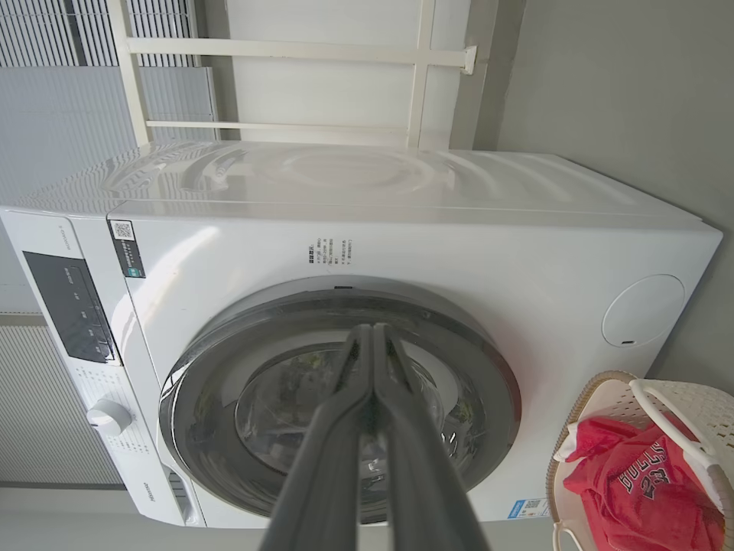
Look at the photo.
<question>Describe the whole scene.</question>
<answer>A white front-loading washing machine with a round dark-rimmed door appears turned on its side in the view, with a gripper in front of it. A pale basket holding red clothing sits next to the machine, and a light-coloured rail and grey walls are around it.</answer>
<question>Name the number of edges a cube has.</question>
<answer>Twelve.</answer>
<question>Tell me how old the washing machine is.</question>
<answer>Can't tell from the photo.</answer>
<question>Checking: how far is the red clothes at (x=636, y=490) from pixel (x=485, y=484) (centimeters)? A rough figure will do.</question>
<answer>29</answer>
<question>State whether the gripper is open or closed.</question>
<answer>Closed.</answer>
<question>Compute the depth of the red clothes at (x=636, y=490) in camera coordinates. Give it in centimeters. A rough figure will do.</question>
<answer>34</answer>
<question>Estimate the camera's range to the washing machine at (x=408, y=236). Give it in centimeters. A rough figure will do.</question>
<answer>37</answer>
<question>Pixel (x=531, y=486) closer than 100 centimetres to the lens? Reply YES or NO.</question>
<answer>YES</answer>
